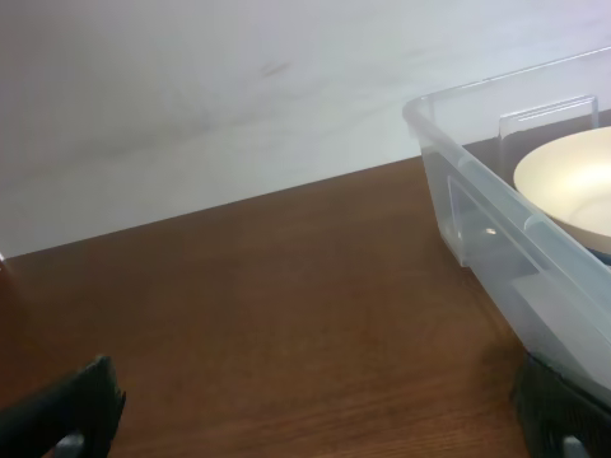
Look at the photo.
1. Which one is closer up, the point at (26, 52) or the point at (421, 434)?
point at (421, 434)
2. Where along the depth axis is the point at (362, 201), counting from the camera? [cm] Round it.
54
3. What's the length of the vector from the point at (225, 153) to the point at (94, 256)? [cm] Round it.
25
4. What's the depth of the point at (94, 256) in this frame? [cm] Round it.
62
